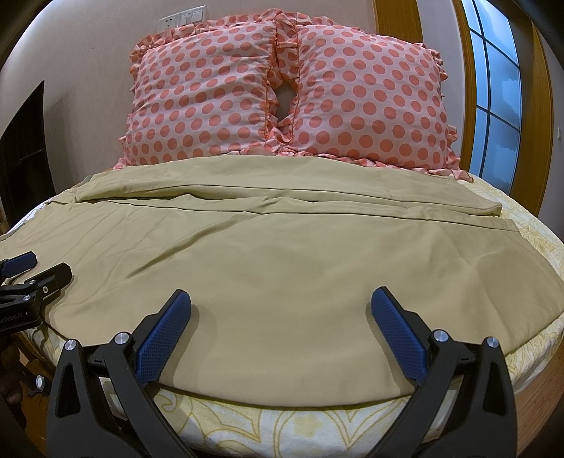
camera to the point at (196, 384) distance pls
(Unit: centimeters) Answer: Roughly 7.2cm.
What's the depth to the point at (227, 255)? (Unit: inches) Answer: Maybe 6.0in.
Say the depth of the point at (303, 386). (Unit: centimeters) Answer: Somewhere near 7.3cm.
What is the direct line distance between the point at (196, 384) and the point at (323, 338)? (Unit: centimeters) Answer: Roughly 6.4cm in a straight line.
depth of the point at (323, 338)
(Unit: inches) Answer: Looks like 3.8in.
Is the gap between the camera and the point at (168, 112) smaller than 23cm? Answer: no
